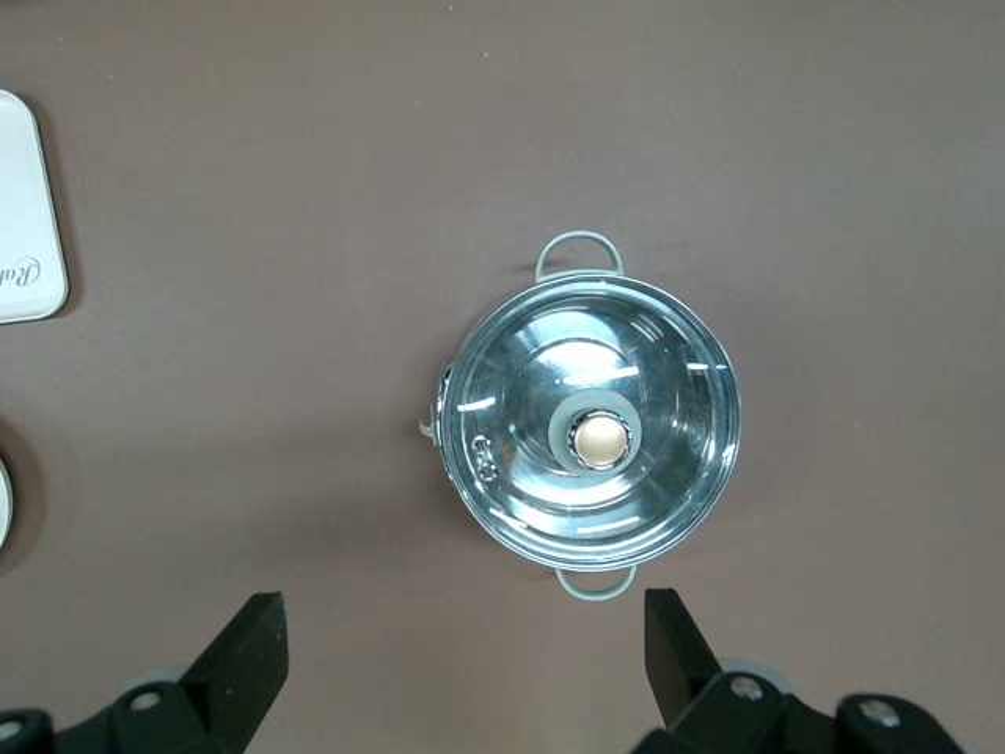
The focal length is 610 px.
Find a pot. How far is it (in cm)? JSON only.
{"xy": [584, 424], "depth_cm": 44.1}
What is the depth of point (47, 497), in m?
0.624
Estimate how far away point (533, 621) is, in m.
0.636
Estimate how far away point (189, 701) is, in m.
0.109
